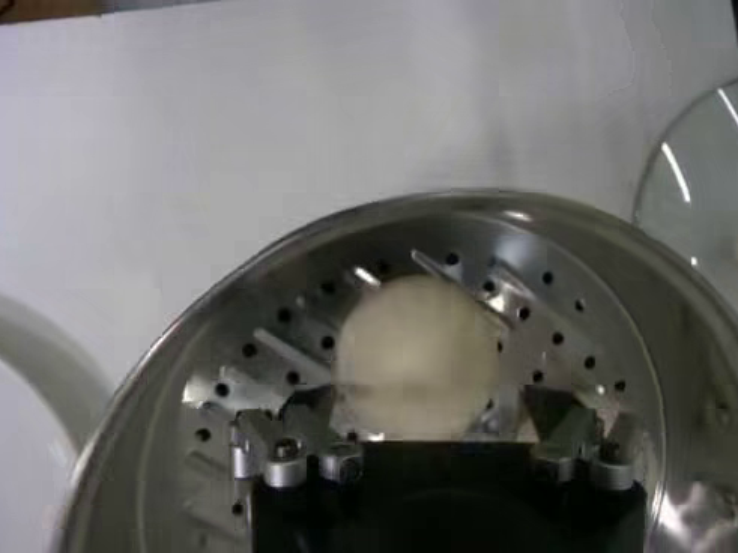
Question: Could you estimate how far the surface at 251,175 is from the camera?
Options: 656 millimetres | 119 millimetres | 210 millimetres | 371 millimetres
Answer: 371 millimetres

Question: Is the camera more than 70 millimetres away from the surface at 296,489?
Options: No | Yes
Answer: Yes

Question: The surface at 122,160 — depth?
Options: 759 millimetres | 359 millimetres
Answer: 359 millimetres

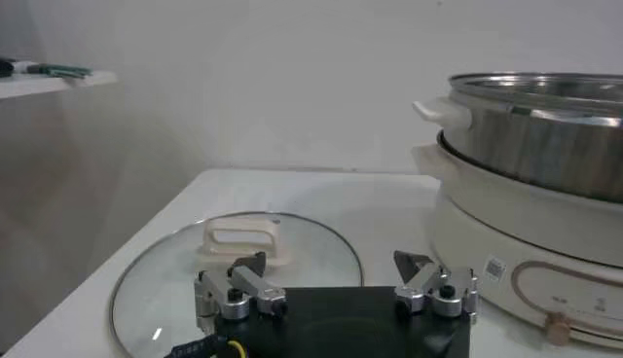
Question: Could you estimate how far the surface at 91,196 is from the camera?
Options: 412 millimetres | 773 millimetres | 220 millimetres
Answer: 773 millimetres

Question: Is the camera more than 110 millimetres away from the surface at 557,195?
Options: No | Yes
Answer: Yes

Question: The surface at 457,225 — depth?
Options: 176 millimetres | 677 millimetres | 90 millimetres | 345 millimetres
Answer: 345 millimetres

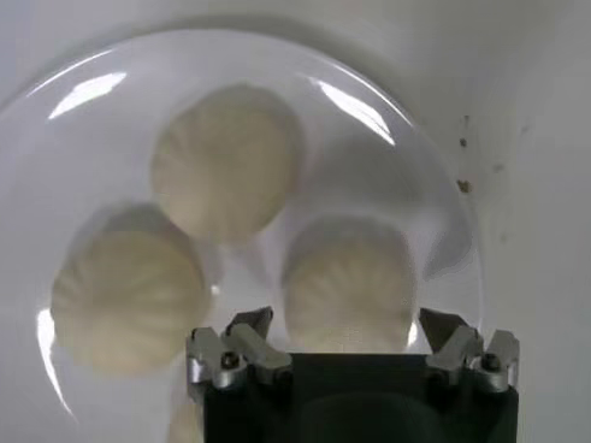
Question: Could you estimate how far the surface at 307,134 is from the camera?
Options: 427 millimetres | 139 millimetres | 244 millimetres
Answer: 244 millimetres

Question: Is the camera more than 130 millimetres away from the surface at 94,265?
Options: Yes | No
Answer: Yes

Question: The surface at 223,385 — depth?
Options: 73 millimetres | 275 millimetres | 38 millimetres | 142 millimetres
Answer: 142 millimetres

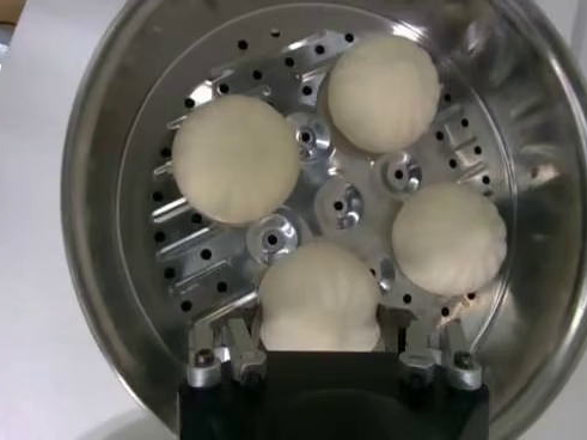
Question: Could you estimate how far the surface at 507,142 is from the camera?
Options: 113 millimetres | 176 millimetres | 273 millimetres
Answer: 273 millimetres

Question: Is the camera more than 94 millimetres away from the surface at 242,118?
Options: Yes | No
Answer: Yes

Question: The surface at 239,398 — depth?
Options: 271 millimetres | 136 millimetres
Answer: 136 millimetres

